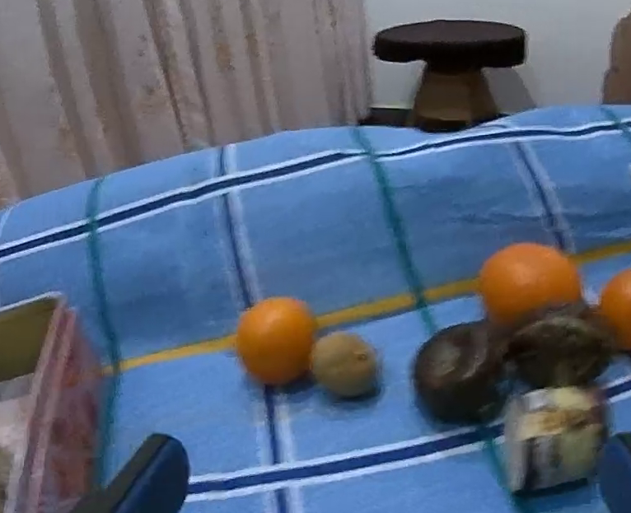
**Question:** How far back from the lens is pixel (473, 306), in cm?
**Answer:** 22.6 centimetres from the camera.

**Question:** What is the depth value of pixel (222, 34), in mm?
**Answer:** Looks like 1463 millimetres.

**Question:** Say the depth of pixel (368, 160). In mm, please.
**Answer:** Depth: 248 millimetres.

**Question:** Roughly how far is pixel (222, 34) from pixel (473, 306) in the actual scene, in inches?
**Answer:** Around 58.2 inches.

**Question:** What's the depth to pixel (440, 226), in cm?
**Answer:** 23.6 centimetres from the camera.

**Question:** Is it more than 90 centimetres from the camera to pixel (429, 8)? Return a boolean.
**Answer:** True

